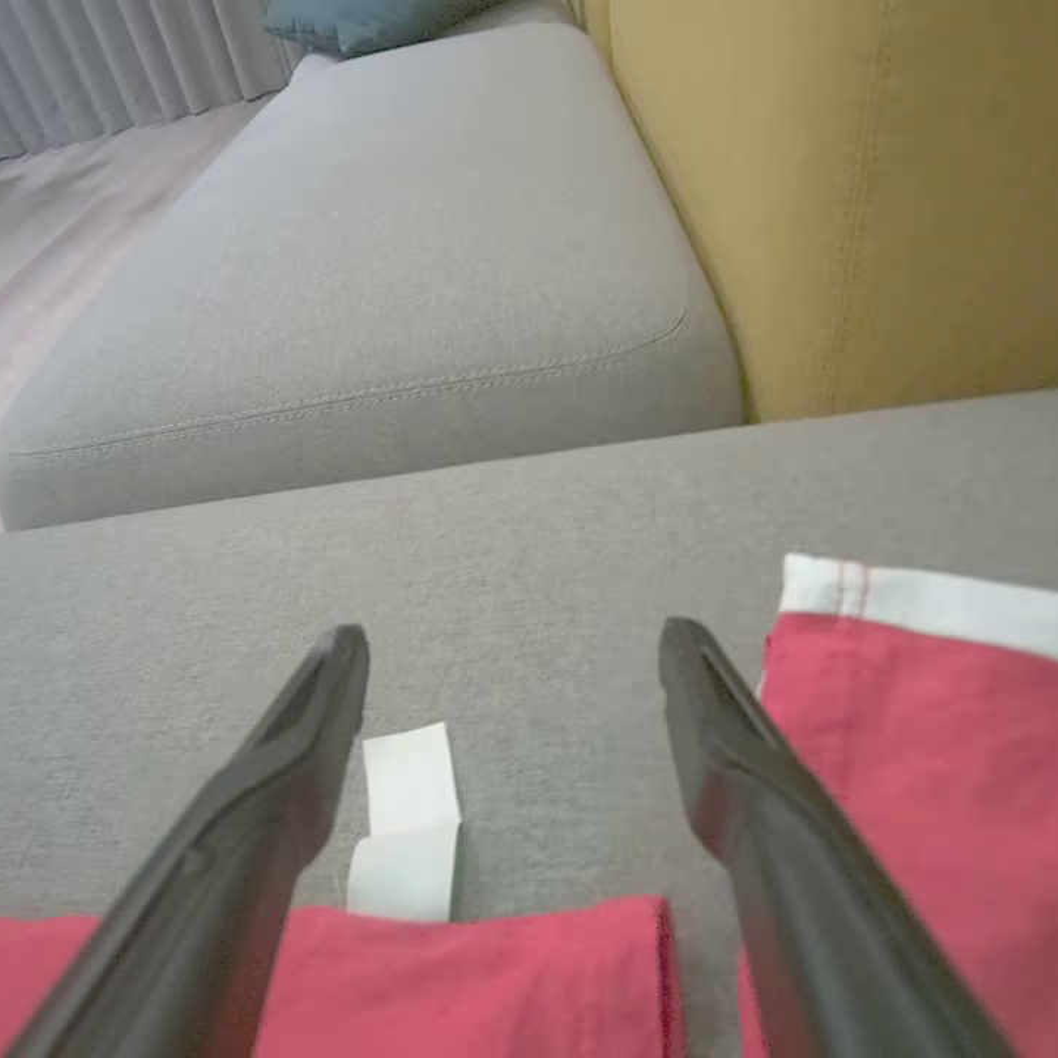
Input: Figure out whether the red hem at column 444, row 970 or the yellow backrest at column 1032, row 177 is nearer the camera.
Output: the red hem
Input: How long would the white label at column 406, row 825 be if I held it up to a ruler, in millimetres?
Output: 54 mm
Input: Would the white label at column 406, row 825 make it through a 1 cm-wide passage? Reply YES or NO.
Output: NO
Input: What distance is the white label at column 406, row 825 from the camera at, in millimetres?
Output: 197 mm
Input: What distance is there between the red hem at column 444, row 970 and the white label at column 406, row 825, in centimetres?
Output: 4.1 cm
